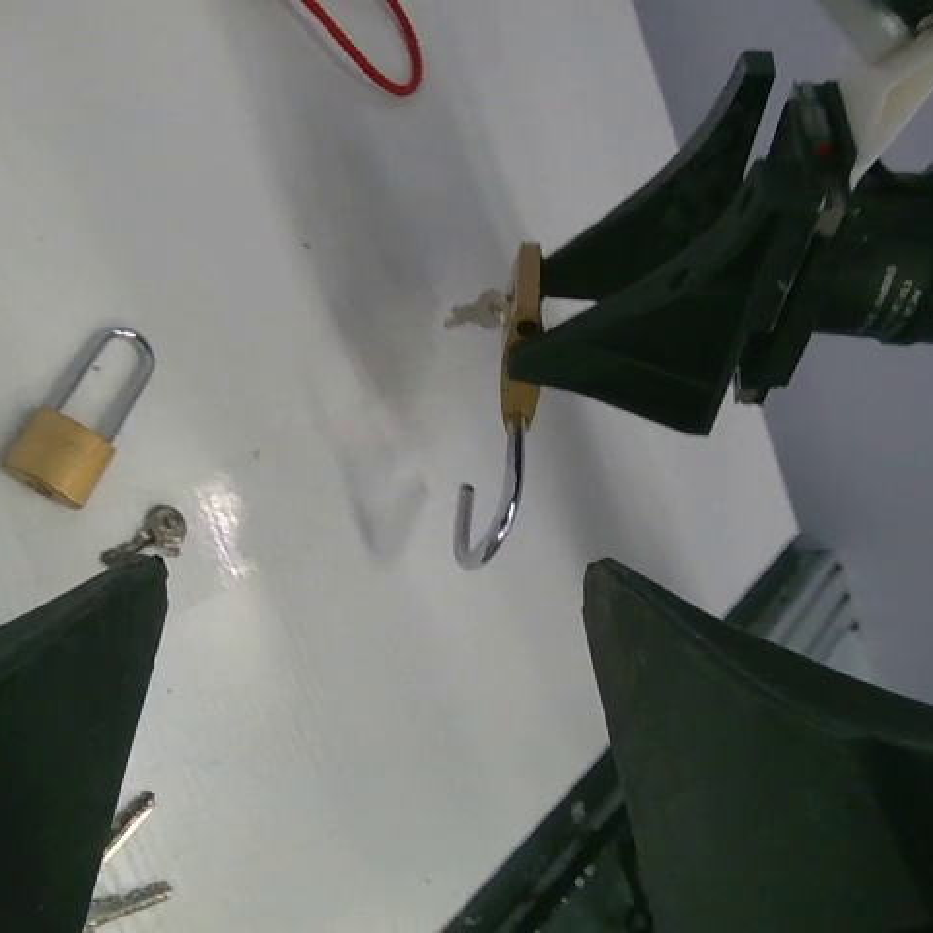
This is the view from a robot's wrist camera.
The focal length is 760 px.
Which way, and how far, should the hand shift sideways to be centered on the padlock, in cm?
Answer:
11.0 to the left
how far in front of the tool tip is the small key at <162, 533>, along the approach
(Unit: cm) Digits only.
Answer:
8.8
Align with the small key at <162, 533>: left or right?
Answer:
left
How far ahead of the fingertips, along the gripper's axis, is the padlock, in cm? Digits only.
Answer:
9.3
